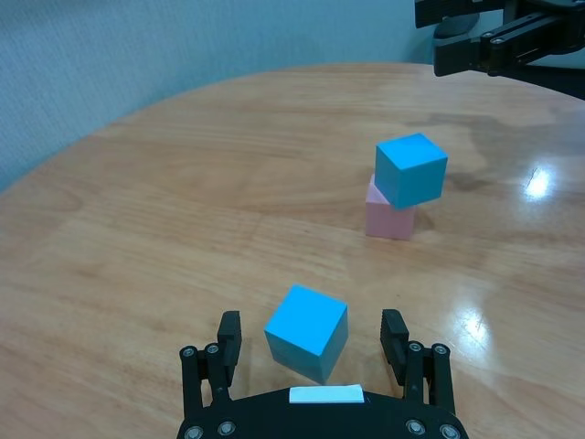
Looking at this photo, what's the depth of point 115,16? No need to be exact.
16 in

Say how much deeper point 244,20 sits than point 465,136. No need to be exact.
9 in

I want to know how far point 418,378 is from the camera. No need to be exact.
5 in

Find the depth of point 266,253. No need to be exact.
10 in

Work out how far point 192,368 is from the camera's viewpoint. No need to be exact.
6 in

